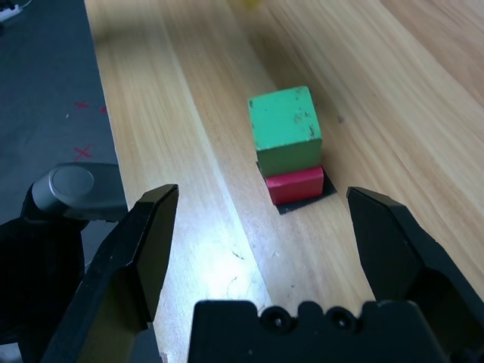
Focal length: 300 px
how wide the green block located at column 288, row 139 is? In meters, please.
Approximately 0.039 m
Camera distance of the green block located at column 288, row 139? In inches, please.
Approximately 7.0 in
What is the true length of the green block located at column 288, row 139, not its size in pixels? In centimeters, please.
Approximately 5.5 cm
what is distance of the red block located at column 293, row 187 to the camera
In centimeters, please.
Approximately 21.6 cm
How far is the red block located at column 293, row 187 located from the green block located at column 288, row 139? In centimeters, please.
Approximately 4.8 cm
